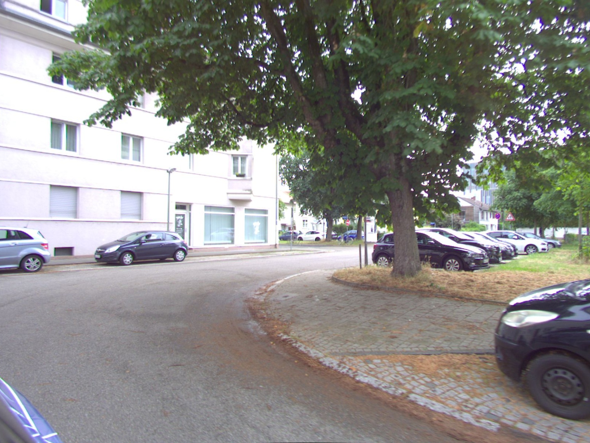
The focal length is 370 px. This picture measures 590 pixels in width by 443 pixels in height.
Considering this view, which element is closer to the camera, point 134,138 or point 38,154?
point 38,154

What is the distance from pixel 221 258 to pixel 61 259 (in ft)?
24.2

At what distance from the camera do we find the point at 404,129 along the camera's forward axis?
5.41m

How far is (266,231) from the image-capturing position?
28.1 meters

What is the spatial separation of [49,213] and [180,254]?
19.7 feet

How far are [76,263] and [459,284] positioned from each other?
51.3 feet

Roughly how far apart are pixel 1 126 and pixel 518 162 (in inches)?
764

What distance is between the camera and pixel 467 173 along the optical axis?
902 cm

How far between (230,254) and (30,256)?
10.8 metres

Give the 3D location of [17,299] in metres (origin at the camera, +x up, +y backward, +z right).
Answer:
(-1.58, -7.92, -5.75)

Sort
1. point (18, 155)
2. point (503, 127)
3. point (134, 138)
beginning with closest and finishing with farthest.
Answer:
point (503, 127), point (18, 155), point (134, 138)

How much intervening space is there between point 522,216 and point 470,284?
31.7 meters

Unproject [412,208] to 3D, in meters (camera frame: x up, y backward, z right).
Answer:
(0.32, -8.99, 2.91)

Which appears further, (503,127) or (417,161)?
(503,127)

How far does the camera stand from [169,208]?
66.0 ft

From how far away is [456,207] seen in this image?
9.52 m

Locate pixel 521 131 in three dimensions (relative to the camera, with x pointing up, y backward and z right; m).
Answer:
(2.16, -8.90, 5.63)

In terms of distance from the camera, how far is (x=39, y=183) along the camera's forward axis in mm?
16979

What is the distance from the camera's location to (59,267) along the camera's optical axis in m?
15.2

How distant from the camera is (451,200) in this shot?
8.61 meters

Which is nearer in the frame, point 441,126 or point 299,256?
point 441,126

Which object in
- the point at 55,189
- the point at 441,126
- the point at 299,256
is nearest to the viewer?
the point at 441,126

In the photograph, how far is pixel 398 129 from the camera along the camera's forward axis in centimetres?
537
